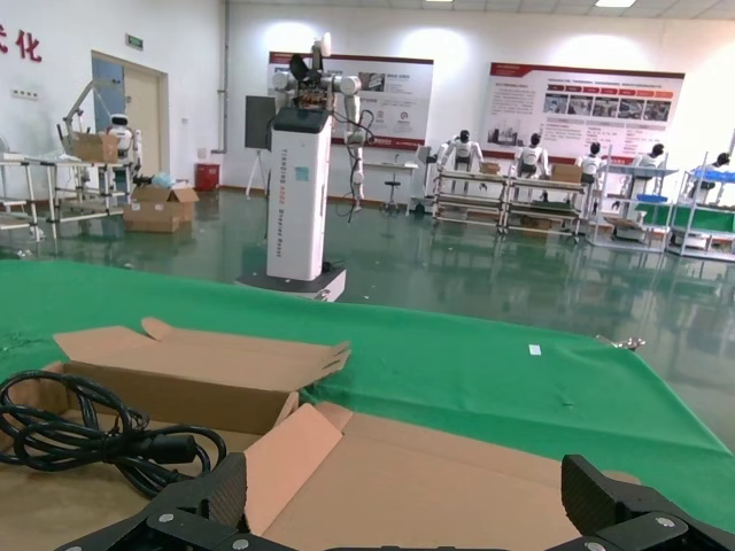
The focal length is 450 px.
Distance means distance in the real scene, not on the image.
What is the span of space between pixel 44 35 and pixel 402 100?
420.7 centimetres

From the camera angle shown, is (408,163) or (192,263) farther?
(408,163)

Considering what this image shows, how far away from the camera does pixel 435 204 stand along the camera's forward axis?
20.717 ft

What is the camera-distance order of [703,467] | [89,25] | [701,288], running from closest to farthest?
[703,467] < [701,288] < [89,25]

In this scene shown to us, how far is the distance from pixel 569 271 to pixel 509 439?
4.329 metres

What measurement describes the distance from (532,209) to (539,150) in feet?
2.549

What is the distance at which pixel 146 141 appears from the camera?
6037 millimetres

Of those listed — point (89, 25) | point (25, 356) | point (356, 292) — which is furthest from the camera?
point (89, 25)

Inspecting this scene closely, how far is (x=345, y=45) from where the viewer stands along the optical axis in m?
6.310

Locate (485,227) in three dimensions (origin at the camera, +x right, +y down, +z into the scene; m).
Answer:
(1.549, -0.677, 6.056)

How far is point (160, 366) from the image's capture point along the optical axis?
487mm

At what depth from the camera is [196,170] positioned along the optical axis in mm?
6791

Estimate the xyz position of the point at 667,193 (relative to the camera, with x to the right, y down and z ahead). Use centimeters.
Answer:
(367.1, -104.6, 549.0)

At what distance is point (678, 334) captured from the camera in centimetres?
302.6

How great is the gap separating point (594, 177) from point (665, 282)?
6.088 feet

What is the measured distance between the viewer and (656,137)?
231.83 inches

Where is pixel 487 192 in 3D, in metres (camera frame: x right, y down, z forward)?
(1.608, -1.177, 6.157)

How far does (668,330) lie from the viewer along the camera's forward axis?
3.081 meters

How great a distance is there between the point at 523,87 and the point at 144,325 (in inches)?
256.35

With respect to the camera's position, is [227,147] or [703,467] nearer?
[703,467]

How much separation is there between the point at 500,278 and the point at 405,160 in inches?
123.39

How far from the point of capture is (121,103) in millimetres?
5529

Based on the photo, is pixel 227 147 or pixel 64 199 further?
pixel 227 147
